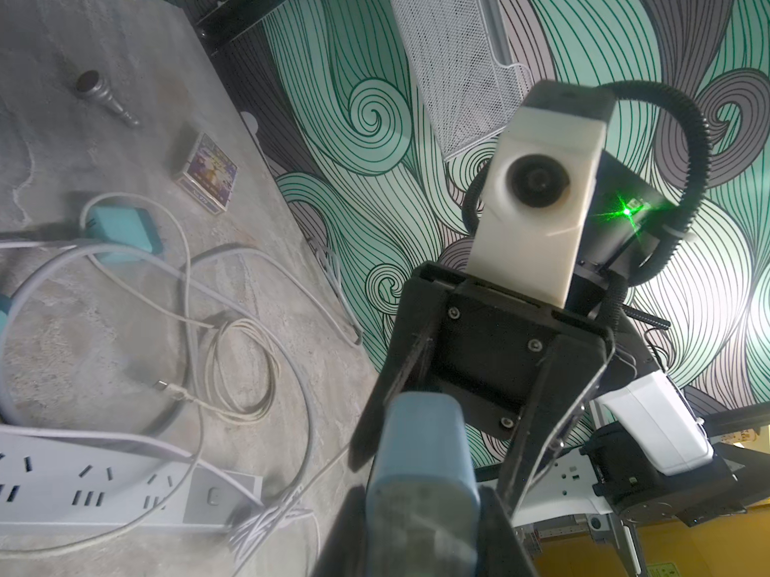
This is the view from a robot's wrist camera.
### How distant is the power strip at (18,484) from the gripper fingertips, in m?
0.250

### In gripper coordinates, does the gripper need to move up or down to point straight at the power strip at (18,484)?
down

